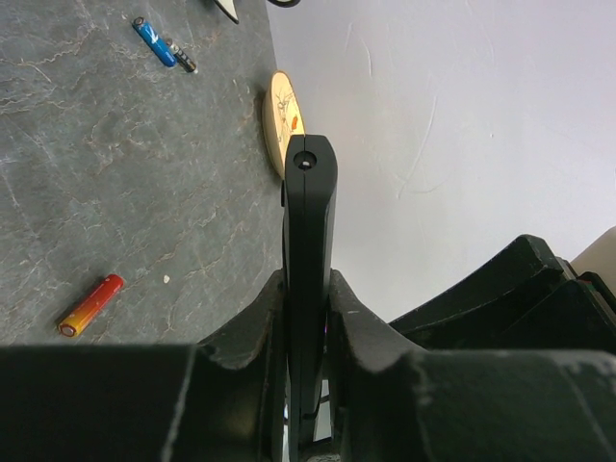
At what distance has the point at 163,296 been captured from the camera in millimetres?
278

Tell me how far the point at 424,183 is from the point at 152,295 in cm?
57.8

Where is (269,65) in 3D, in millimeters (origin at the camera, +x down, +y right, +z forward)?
(-278, -74, 630)

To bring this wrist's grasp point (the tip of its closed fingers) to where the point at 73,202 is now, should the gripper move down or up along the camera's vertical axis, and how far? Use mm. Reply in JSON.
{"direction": "up", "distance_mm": 36}

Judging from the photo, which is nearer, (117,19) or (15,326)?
(15,326)

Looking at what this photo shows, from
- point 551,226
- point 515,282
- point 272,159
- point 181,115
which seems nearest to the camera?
point 515,282

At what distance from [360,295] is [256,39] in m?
0.520

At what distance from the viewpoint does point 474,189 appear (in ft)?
2.332

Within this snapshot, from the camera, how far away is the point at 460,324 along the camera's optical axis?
6.63 inches

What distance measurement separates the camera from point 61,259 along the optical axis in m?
0.197

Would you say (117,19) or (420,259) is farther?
(420,259)

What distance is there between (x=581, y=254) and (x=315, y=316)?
12.8 centimetres

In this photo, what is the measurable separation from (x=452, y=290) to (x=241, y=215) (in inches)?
12.00

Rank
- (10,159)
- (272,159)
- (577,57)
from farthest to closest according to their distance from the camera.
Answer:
(577,57) → (272,159) → (10,159)

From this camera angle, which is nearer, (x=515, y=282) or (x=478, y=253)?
(x=515, y=282)

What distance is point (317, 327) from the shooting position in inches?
4.50

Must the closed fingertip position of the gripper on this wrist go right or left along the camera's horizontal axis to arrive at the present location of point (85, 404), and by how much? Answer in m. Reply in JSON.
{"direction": "left", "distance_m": 0.017}

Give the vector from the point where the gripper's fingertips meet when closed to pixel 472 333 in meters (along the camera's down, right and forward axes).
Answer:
(0.027, 0.075, 0.023)

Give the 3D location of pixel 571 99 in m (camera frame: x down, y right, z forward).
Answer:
(-0.229, 0.444, 0.645)

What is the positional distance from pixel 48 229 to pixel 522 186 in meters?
0.731

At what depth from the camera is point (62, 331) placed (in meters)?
0.190

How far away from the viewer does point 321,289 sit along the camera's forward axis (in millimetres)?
106

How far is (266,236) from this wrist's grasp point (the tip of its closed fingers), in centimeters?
36.8

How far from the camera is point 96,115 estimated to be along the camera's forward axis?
0.767ft

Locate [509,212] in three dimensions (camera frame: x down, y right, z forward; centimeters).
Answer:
(-3.7, 37.1, 71.2)

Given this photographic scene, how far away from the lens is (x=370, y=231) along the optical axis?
0.761 m

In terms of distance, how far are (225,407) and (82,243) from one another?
20.1 cm
